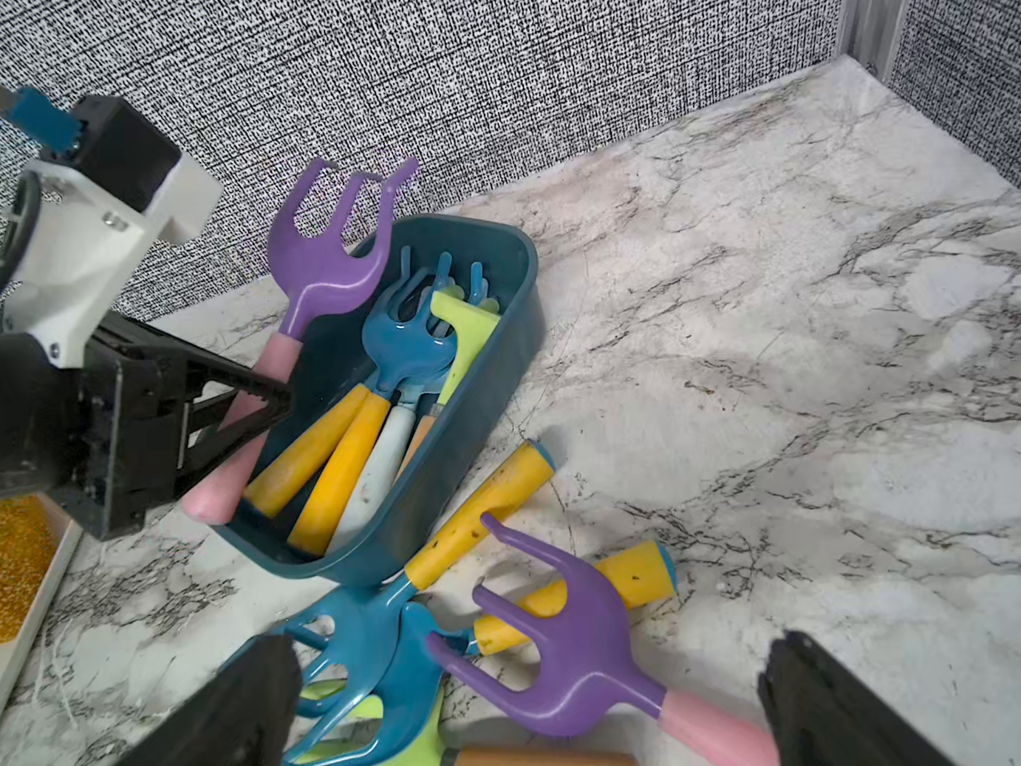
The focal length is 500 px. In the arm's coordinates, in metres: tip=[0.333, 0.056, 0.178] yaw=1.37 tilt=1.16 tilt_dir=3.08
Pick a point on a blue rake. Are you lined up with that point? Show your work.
Blue rake: pixel (406, 338)
Spot straight below the gripper: (642, 750)
Offset right in the picture ≈ -0.131 m
Offset up in the picture ≈ 0.223 m
Picture right, in the arm's axes = (cos(yaw), sin(yaw)) = (cos(1.37), sin(1.37)) = (0.199, 0.980)
Picture up, in the arm's axes = (-sin(yaw), cos(yaw)) = (-0.980, 0.199)
Move = offset right × picture right + offset up × picture up = -0.131 × (0.199, 0.980) + 0.223 × (-0.980, 0.199) = (-0.245, -0.084) m
New position = tip + move = (0.333, 0.056) + (-0.245, -0.084) = (0.088, -0.028) m
Length of the move = √((-0.245)² + (-0.084)²) = 0.259 m
Lined up (within 0.02 m)? 0.259 ≥ 0.02, so no
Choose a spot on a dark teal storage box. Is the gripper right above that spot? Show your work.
Dark teal storage box: pixel (500, 353)
Spot straight below the gripper: (642, 750)
Offset right in the picture ≈ -0.057 m
Offset up in the picture ≈ 0.189 m
Picture right, in the arm's axes = (cos(yaw), sin(yaw)) = (cos(1.37), sin(1.37)) = (0.199, 0.980)
Picture up, in the arm's axes = (-sin(yaw), cos(yaw)) = (-0.980, 0.199)
Move = offset right × picture right + offset up × picture up = -0.057 × (0.199, 0.980) + 0.189 × (-0.980, 0.199) = (-0.197, -0.018) m
New position = tip + move = (0.333, 0.056) + (-0.197, -0.018) = (0.136, 0.038) m
Length of the move = √((-0.197)² + (-0.018)²) = 0.198 m
Lined up (within 0.02 m)? 0.198 ≥ 0.02, so no
